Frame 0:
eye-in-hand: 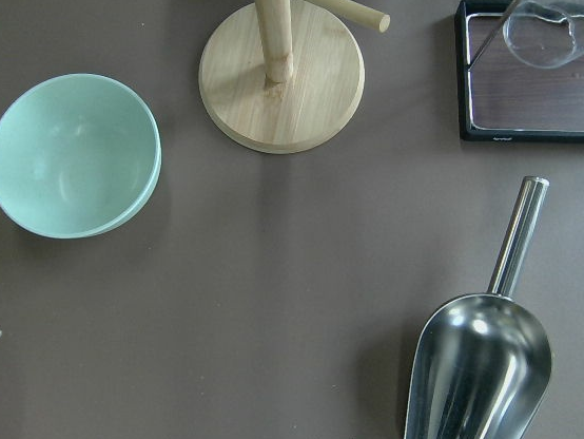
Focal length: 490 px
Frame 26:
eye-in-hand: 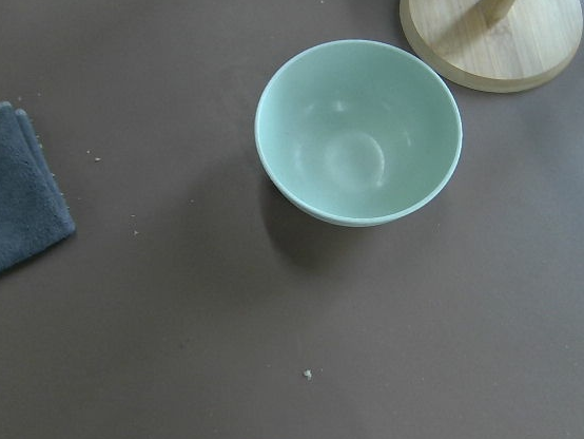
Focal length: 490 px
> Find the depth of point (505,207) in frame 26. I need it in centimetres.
35.8
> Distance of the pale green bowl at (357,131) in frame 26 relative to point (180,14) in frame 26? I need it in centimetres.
18.7
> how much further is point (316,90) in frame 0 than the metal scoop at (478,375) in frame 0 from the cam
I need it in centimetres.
6.3
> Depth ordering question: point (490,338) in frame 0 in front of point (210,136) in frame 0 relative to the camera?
yes
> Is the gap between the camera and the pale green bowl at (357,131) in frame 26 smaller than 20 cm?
no
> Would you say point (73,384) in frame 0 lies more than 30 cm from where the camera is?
yes
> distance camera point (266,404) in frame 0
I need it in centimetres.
38.9
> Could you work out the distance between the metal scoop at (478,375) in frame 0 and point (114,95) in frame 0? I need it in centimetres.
35.8
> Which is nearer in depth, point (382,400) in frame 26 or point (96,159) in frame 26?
point (382,400) in frame 26
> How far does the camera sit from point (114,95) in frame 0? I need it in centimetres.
39.3
